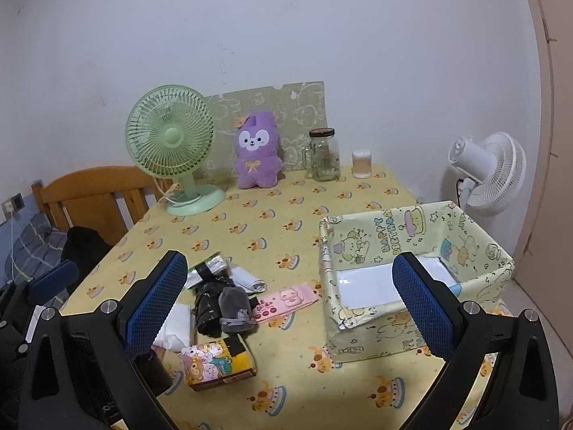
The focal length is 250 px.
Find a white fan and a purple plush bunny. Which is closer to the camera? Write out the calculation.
White fan: pixel (494, 164), depth ≈ 59.8 cm
Purple plush bunny: pixel (258, 164), depth ≈ 70.2 cm
Depths: 59.8 < 70.2
Closer: white fan
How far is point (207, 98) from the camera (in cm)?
74.4
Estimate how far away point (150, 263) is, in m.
0.418
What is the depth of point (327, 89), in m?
0.737
